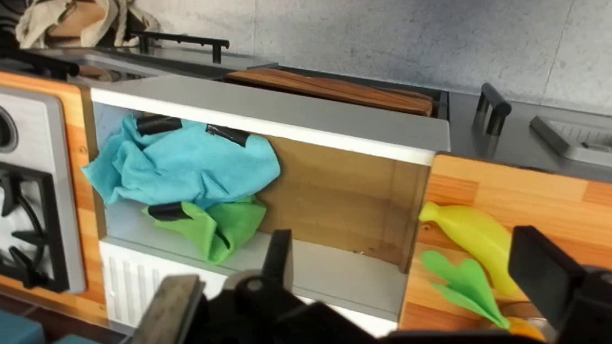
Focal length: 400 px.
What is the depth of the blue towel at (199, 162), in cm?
40.2
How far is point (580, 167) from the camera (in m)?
0.326
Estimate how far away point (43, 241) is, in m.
0.418
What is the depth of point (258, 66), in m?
0.781
